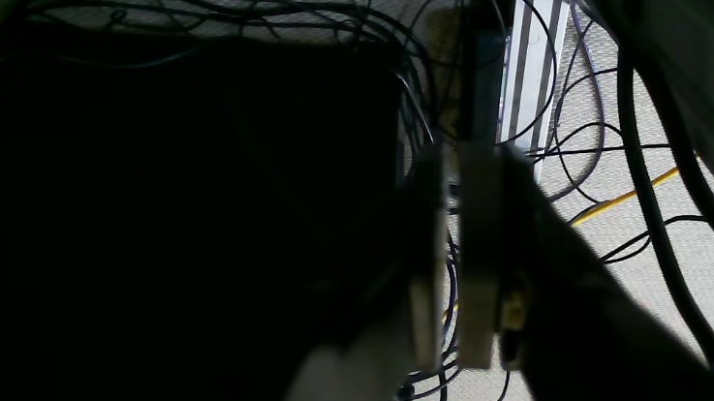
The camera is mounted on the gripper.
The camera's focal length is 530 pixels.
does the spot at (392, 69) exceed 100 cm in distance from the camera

no

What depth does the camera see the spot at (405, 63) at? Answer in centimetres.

66.0 cm

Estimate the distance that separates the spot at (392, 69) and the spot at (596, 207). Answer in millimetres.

376 mm

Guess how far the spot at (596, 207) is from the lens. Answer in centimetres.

74.5 cm

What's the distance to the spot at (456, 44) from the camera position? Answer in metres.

0.639 m

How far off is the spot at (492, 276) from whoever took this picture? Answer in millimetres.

91 mm

